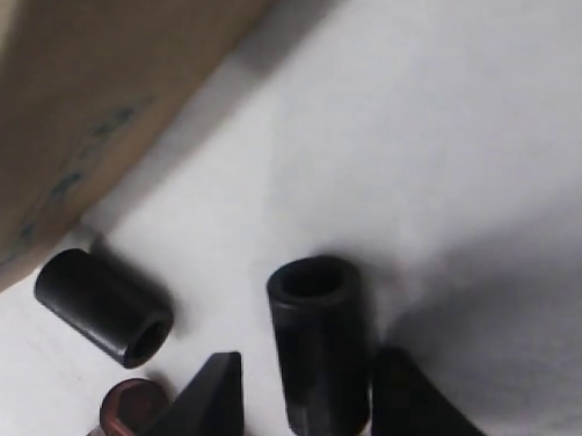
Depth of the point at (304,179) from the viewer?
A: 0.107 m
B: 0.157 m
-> A
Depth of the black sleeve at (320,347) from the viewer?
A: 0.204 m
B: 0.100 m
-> B
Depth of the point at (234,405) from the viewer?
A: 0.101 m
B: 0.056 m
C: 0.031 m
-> A
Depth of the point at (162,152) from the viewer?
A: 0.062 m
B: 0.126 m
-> B
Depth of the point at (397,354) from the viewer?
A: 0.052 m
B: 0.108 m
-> B
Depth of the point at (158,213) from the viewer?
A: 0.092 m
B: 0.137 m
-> B
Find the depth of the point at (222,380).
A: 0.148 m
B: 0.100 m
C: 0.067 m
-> B
